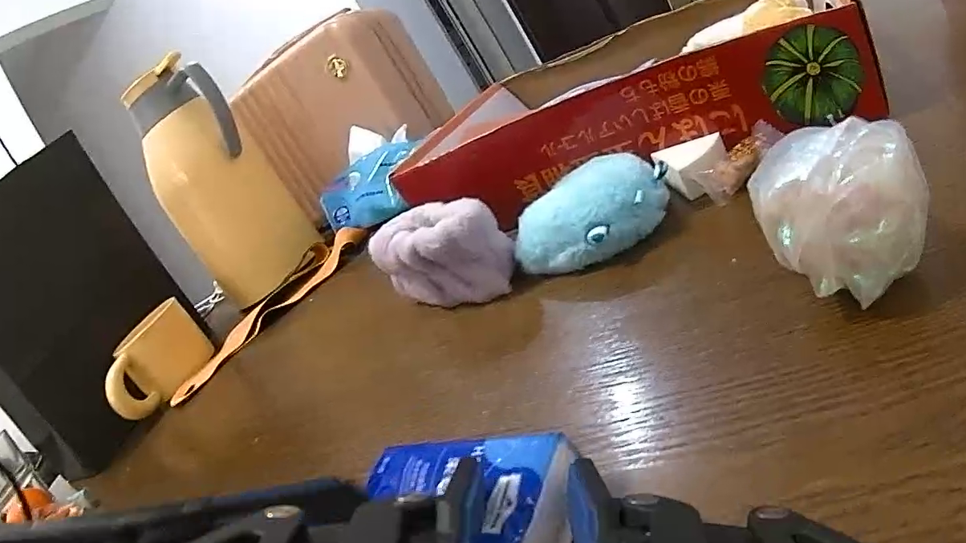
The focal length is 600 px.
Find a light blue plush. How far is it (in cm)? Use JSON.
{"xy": [609, 203], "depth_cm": 28.6}
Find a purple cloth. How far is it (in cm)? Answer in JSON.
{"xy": [444, 254], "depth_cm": 31.1}
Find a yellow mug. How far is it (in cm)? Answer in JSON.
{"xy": [168, 348], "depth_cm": 53.7}
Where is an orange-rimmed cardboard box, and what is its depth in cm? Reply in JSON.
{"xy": [506, 149], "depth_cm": 36.5}
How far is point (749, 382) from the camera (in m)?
0.187
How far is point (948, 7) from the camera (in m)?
0.369
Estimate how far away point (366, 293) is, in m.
0.464
